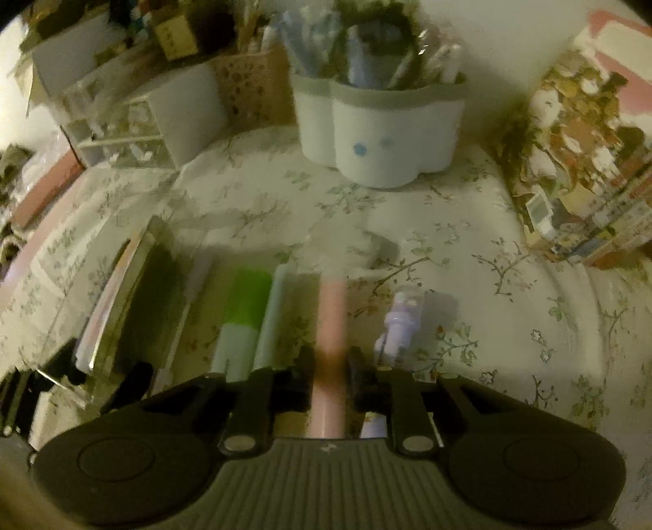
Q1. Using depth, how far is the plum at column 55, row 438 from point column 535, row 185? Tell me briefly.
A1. I don't see a plum.

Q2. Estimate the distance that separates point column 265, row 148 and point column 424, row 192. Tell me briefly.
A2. Point column 265, row 148 and point column 424, row 192 sit about 0.163 m from each other.

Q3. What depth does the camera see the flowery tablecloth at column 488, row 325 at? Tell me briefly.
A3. From the lens, the flowery tablecloth at column 488, row 325 is about 0.171 m away.

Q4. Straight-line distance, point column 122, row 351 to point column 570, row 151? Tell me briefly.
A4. Going straight from point column 122, row 351 to point column 570, row 151 covers 0.337 m.

